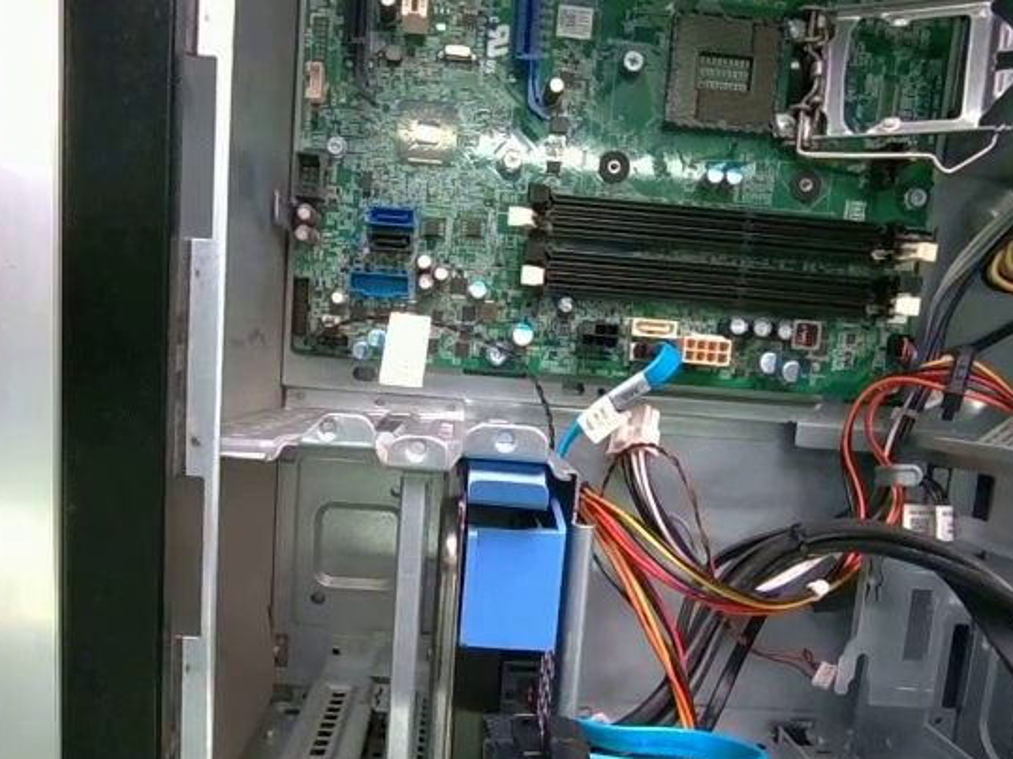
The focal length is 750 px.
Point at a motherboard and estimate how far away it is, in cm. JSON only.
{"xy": [568, 179], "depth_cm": 28.1}
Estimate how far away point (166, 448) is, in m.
0.135
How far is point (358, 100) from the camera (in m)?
0.274
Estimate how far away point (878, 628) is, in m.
0.263
